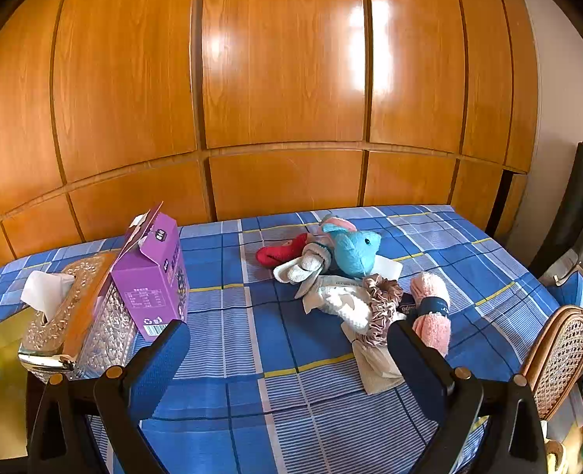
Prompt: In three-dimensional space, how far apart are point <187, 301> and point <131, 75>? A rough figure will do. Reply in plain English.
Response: My estimate is 47cm.

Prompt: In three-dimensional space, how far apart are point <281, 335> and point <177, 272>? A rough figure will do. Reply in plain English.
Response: My estimate is 15cm.

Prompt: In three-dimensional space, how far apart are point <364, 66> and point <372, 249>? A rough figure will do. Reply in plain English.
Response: My estimate is 44cm.

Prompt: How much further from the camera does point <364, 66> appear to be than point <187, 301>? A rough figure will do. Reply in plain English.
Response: by 14cm

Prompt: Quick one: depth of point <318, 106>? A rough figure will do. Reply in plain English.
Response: About 48cm.

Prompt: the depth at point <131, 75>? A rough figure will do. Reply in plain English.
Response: About 33cm from the camera.

